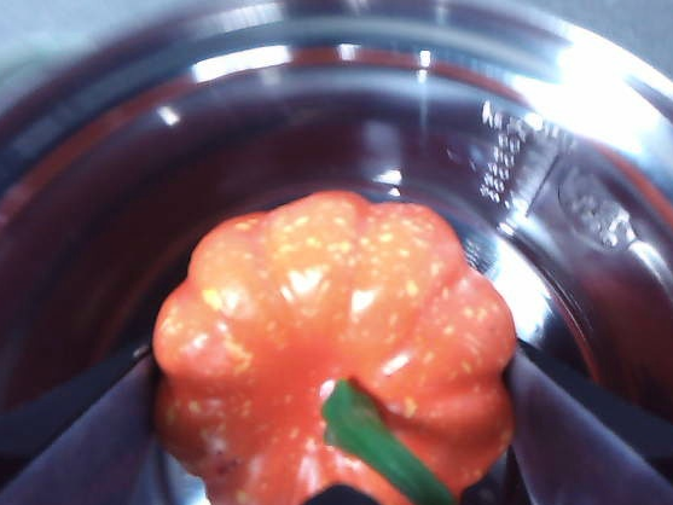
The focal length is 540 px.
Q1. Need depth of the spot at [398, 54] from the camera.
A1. About 0.164 m

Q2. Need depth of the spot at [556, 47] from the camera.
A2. About 0.147 m

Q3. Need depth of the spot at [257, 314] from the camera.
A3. About 0.098 m

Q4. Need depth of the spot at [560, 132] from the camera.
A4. About 0.157 m

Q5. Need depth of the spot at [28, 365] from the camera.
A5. About 0.174 m

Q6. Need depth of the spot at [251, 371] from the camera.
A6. About 0.098 m

